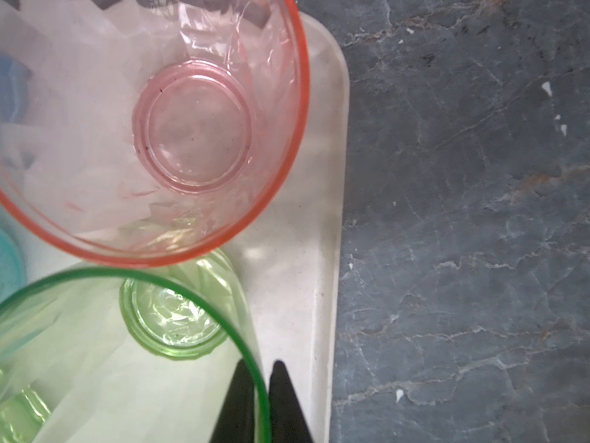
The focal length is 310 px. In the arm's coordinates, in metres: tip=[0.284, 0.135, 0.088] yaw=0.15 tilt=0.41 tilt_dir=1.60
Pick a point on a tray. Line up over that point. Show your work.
Tray: pixel (283, 253)
Spot straight below the gripper: (268, 373)
Gap right in the image ≈ 0.012 m
Gap up in the image ≈ 0.017 m
Image right, in the arm's axes = (cos(yaw), sin(yaw)) = (cos(0.15), sin(0.15)) = (0.989, 0.149)
Image up, in the arm's axes = (-sin(yaw), cos(yaw)) = (-0.149, 0.989)
Move = gap right * image right + gap up * image up = 0.012 * (0.989, 0.149) + 0.017 * (-0.149, 0.989) = (0.009, 0.019) m
New position = tip + move = (0.284, 0.135) + (0.009, 0.019) = (0.293, 0.154) m
Distance to move = sqrt(0.009^2 + 0.019^2) = 0.021 m
Lined up before moving (within 0.02 m)? 0.021 >= 0.02, so no
